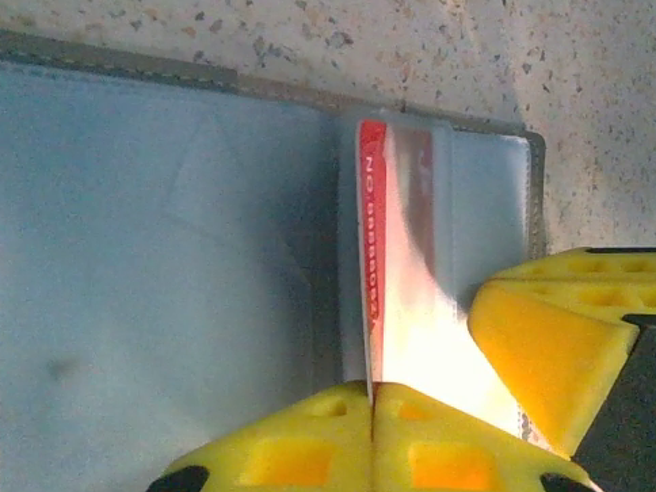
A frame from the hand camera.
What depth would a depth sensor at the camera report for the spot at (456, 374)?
5.6 in, roughly.
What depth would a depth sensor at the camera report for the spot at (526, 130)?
6.2 in, roughly.
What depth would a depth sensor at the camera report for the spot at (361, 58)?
4.6 in, roughly.
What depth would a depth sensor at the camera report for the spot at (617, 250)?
5.6 in, roughly.
